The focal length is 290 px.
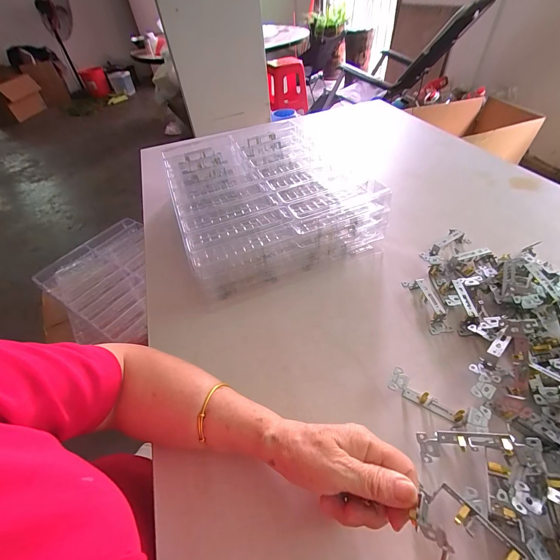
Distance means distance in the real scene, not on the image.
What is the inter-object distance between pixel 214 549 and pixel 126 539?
109mm

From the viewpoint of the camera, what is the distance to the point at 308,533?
0.922ft

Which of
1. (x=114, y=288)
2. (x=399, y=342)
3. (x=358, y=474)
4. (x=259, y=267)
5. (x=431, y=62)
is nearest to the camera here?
(x=358, y=474)

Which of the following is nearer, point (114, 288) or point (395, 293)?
point (395, 293)

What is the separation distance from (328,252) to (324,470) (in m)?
0.356

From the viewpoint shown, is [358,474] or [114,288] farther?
[114,288]

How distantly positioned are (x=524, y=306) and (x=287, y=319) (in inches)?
13.08

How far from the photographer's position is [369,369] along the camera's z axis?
390 millimetres

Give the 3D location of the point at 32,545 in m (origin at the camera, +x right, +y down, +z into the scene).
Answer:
(-0.146, 0.156, 0.169)

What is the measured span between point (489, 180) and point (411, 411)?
2.109ft

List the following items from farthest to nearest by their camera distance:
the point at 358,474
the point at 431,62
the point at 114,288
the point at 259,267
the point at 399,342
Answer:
the point at 431,62, the point at 114,288, the point at 259,267, the point at 399,342, the point at 358,474

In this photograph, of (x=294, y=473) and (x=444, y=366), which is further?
(x=444, y=366)

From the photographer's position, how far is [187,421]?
0.307 metres

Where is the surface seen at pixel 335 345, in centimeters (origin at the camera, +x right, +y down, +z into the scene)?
(8.1, 9.7, 42.3)

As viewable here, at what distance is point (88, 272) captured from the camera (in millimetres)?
859

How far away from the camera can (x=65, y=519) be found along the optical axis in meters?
0.189

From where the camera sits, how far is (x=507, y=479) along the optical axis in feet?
0.927

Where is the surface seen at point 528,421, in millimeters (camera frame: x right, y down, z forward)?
(275, 157, 317)

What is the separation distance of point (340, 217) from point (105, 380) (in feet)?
1.306

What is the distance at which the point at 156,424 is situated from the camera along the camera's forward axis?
317 millimetres

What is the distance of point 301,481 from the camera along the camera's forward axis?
0.250m

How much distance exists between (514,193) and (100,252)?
1.135m

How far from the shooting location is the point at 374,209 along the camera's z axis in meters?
0.488
